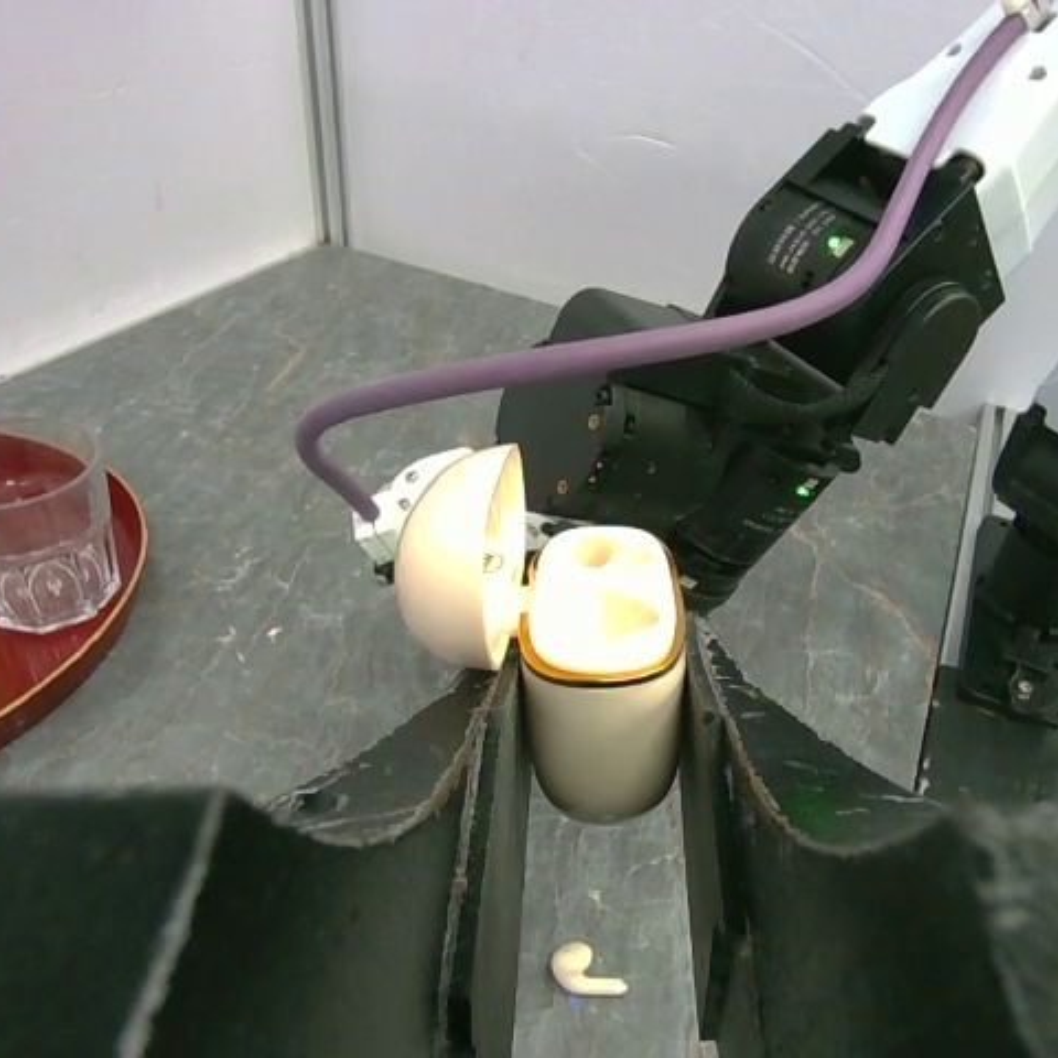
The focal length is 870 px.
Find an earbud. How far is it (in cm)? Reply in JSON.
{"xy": [574, 957], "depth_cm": 34.8}
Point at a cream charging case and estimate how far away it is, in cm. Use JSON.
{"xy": [594, 618], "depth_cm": 11.9}
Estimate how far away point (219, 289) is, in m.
0.82
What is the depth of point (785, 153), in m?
0.75
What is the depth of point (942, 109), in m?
0.27
